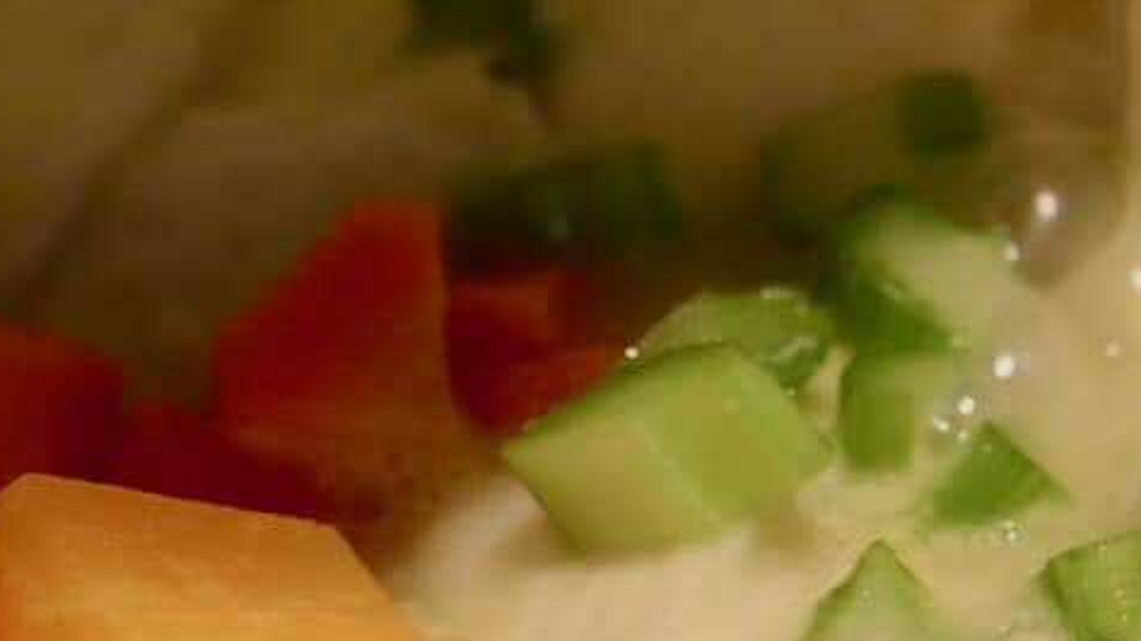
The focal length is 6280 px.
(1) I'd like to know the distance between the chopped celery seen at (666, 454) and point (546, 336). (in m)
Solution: Roughly 0.033m
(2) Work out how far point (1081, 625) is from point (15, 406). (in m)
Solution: Roughly 0.074m
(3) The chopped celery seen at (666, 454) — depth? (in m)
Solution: Roughly 0.383m
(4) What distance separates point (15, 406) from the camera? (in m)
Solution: Roughly 0.400m
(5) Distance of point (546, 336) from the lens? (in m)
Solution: Roughly 0.413m
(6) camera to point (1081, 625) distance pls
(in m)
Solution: Roughly 0.377m
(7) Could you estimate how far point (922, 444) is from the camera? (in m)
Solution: Roughly 0.396m
